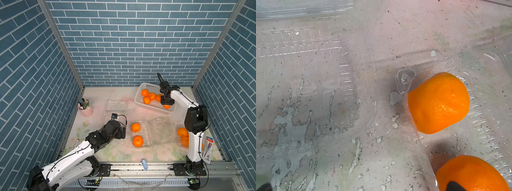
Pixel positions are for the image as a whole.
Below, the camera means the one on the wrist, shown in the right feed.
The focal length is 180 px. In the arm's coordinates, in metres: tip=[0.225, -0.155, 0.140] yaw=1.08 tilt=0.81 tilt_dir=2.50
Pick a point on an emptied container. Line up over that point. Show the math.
Emptied container: pixel (288, 81)
Where the gripper would land: (342, 164)
Error right in the image ~ -0.078 m
Error up in the image ~ 0.101 m
Image right, in the arm's axes = (cos(yaw), sin(yaw)) = (cos(1.08), sin(1.08)) = (0.471, 0.882)
Image up, in the arm's axes = (-sin(yaw), cos(yaw)) = (-0.882, 0.471)
Move = error right * image right + error up * image up = -0.078 * (0.471, 0.882) + 0.101 * (-0.882, 0.471) = (-0.126, -0.021) m
Target = tip + move = (0.225, -0.155) + (-0.126, -0.021) = (0.099, -0.176) m
Distance to move = sqrt((-0.126)**2 + (-0.021)**2) = 0.128 m
Lined up already (within 0.02 m)? 0.128 >= 0.02, so no
